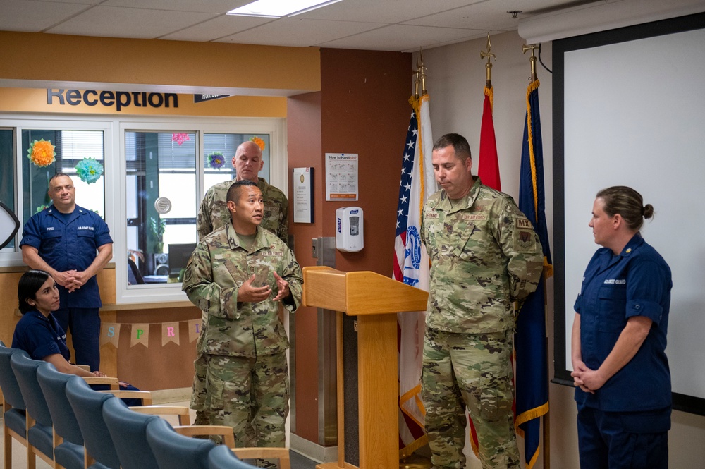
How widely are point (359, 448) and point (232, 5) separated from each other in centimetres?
245

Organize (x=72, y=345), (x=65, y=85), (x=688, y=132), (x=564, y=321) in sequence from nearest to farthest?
(x=688, y=132) < (x=564, y=321) < (x=65, y=85) < (x=72, y=345)

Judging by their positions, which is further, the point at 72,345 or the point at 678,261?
the point at 72,345

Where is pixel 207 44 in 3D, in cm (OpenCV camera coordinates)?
(-90, -118, 502)

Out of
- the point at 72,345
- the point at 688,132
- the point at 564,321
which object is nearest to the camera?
the point at 688,132

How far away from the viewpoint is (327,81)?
529 centimetres

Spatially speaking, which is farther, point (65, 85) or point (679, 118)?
point (65, 85)

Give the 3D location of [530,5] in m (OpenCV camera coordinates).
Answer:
(0.89, -1.15, 4.06)

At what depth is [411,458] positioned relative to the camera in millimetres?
5051

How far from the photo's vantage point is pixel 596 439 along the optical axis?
3.52 meters

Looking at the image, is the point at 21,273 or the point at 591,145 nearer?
the point at 591,145

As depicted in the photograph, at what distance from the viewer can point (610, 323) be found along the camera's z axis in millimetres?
3430

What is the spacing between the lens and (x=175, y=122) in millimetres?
6746

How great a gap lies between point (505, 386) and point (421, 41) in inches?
87.1

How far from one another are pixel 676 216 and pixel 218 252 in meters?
2.22

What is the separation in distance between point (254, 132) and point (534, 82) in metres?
3.32

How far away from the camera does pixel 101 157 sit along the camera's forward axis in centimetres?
656

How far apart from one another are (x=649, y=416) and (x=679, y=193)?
99cm

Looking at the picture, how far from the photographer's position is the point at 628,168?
3.82 metres

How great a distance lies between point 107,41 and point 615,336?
3.29 m

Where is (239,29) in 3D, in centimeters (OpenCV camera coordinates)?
(-64, -117, 461)

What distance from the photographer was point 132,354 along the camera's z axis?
21.8 ft

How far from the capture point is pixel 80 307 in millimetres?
6012
